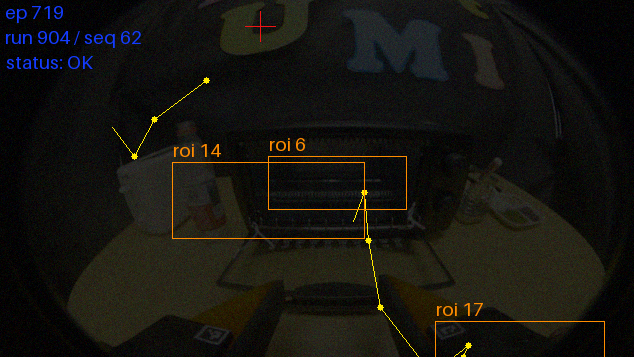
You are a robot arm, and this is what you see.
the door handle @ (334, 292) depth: 8.2 inches
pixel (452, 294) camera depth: 7.1 inches
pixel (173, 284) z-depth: 8.5 inches
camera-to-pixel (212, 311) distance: 3.2 inches
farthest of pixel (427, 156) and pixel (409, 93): pixel (409, 93)
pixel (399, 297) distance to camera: 3.8 inches
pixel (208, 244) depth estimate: 12.7 inches
